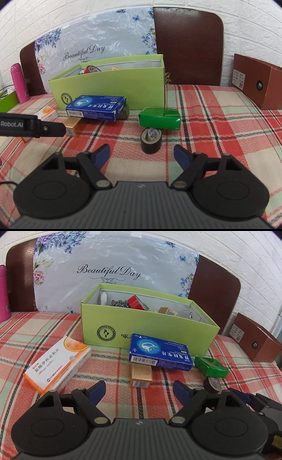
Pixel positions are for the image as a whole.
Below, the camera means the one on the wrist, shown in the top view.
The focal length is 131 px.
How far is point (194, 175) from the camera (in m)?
0.06
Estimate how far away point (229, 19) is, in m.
0.26
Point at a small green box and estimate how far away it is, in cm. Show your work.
Location: (159, 119)
Endpoints: (138, 116), (180, 119)
Size in pixels = √((180 - 138)² + (119 - 116)²) = 42 px
Actual size ≈ 6.3 cm
Distance = focal length · actual size / size in pixels = 131 · 6.3 / 42 = 19.6 cm
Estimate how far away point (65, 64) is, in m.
0.39
